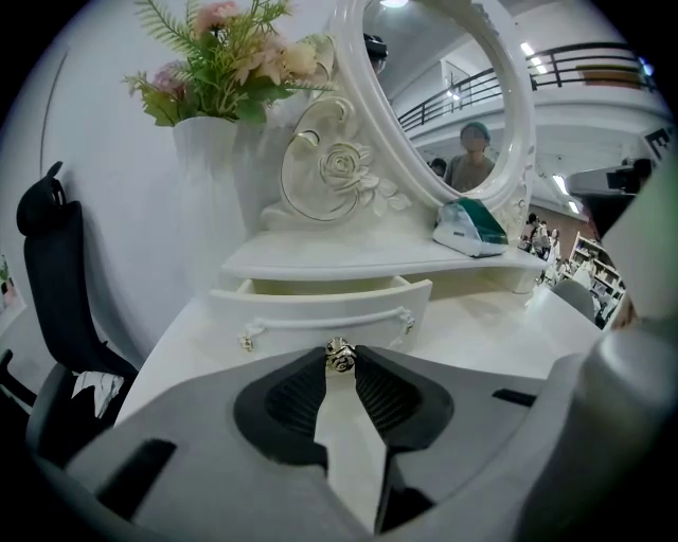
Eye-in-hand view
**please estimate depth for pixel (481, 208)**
19.9 cm

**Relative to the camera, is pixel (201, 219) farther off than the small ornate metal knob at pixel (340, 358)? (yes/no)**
yes

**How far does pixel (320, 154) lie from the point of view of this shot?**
19.9 cm

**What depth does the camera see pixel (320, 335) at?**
11.0 cm

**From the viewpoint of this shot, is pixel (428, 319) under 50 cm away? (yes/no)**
yes

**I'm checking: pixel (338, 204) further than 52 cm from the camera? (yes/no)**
no

